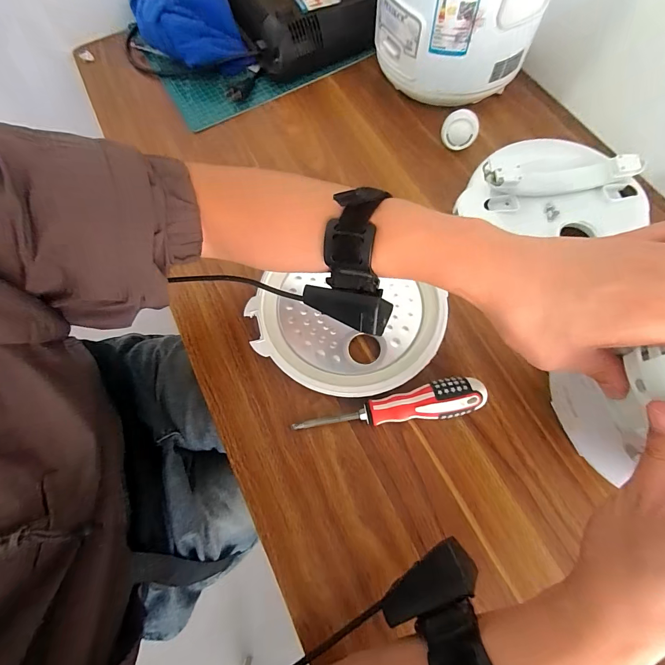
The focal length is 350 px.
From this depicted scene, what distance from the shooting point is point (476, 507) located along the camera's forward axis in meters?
0.32

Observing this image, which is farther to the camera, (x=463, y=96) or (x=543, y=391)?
(x=463, y=96)

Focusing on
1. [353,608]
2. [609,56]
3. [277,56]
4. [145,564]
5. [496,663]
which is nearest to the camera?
[496,663]

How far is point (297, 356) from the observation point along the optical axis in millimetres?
365

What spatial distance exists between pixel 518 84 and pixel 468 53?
133 millimetres

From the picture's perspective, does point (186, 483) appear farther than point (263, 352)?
Yes

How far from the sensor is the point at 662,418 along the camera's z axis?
0.18m

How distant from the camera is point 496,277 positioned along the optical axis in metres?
0.22

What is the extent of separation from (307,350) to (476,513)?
22.1 cm

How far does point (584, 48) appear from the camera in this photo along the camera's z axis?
0.45 meters

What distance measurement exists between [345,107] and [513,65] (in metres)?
0.22

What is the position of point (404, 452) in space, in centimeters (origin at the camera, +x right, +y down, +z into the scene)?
(7.0, 11.6, 33.8)

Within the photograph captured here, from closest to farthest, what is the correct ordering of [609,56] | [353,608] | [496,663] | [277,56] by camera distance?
1. [496,663]
2. [353,608]
3. [609,56]
4. [277,56]

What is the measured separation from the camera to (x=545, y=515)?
320 mm

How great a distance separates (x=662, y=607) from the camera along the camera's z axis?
171 mm

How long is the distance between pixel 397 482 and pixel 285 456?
0.364 feet

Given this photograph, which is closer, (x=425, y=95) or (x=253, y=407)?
(x=253, y=407)

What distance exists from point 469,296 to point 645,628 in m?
0.19

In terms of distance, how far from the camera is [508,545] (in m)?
0.31

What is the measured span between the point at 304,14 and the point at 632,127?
0.48 m

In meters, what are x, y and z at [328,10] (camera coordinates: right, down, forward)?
(-0.006, -0.465, 0.505)

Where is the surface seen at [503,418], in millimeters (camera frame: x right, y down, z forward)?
(170, 86, 348)

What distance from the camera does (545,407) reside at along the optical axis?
0.35 metres
